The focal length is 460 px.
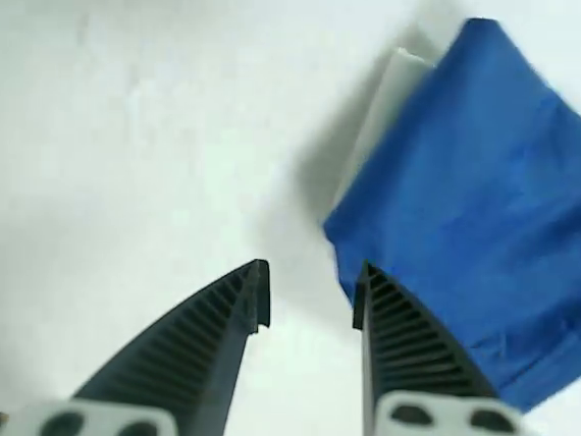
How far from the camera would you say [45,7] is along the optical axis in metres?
0.21

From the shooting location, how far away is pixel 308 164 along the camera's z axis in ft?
0.78

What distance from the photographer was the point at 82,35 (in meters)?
0.21

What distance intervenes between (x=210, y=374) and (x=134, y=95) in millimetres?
169

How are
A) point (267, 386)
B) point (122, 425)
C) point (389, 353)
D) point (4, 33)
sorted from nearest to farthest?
point (122, 425) < point (389, 353) < point (4, 33) < point (267, 386)

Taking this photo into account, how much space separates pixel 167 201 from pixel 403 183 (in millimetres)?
117

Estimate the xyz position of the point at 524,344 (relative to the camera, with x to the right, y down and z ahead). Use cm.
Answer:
(12.0, 6.5, 23.6)

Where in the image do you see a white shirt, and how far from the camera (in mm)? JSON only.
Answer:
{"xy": [383, 99], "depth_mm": 227}

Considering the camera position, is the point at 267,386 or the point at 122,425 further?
the point at 267,386

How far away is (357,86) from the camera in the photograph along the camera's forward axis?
0.761 ft

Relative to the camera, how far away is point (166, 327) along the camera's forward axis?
10.2 centimetres

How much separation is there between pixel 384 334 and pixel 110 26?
0.622 feet

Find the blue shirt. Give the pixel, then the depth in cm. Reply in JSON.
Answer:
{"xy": [490, 230], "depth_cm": 22.2}

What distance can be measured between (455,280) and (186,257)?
0.452ft

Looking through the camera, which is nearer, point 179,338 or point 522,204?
point 179,338

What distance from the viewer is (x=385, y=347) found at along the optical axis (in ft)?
0.31

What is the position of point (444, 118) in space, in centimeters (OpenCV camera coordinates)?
(6.8, -4.4, 20.0)

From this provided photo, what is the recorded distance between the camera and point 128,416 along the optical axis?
0.246 ft

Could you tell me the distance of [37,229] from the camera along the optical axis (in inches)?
9.04
